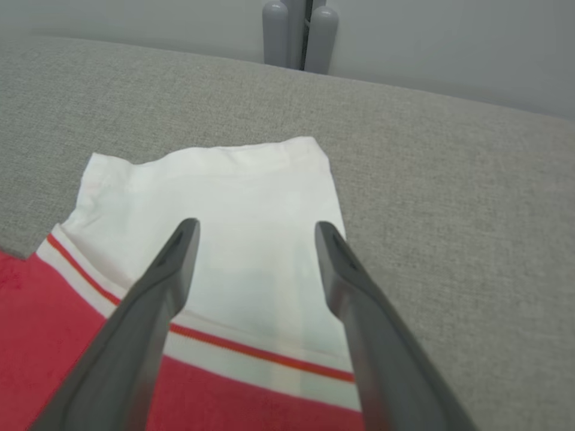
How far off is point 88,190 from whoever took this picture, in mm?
141
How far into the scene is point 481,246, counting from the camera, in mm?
152
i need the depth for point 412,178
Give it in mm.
167
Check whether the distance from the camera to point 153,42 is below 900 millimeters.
Yes.
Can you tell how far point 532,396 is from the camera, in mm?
126
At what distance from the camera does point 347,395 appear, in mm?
120
